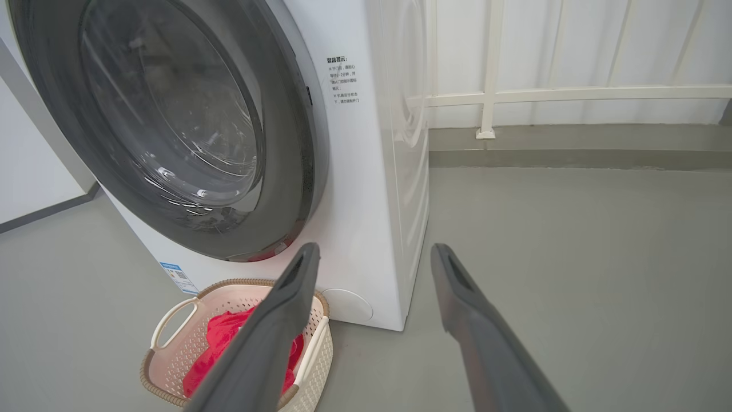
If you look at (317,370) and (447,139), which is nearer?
(317,370)

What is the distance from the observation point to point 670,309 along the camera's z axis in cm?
52.2

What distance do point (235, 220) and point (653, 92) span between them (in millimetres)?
1380

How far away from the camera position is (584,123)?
112.0 centimetres

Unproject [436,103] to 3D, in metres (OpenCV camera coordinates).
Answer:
(0.301, -0.517, 1.165)

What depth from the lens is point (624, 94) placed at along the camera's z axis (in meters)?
0.95

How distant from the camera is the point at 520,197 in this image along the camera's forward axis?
0.91 metres

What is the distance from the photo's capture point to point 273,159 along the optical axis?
34.2 cm

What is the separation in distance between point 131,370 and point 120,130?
20.38 inches

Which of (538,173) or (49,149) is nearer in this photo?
(538,173)

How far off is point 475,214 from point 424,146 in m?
0.32

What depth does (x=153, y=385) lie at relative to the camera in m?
0.42

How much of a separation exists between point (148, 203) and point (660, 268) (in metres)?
1.07

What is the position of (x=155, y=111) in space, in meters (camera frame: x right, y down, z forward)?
(-0.331, -0.184, 0.438)

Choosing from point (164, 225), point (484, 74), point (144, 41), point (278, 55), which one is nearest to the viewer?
point (278, 55)

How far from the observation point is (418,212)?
0.66m

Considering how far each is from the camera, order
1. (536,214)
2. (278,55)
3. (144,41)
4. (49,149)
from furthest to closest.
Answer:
(49,149) > (536,214) > (144,41) > (278,55)

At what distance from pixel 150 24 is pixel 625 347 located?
878 mm

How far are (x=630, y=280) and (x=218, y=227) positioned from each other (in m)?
0.84

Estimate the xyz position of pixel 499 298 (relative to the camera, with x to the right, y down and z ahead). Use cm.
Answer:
(29.6, 15.7, 60.9)

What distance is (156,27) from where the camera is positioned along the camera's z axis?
0.33 meters

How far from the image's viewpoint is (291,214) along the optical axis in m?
0.38

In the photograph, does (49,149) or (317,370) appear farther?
(49,149)
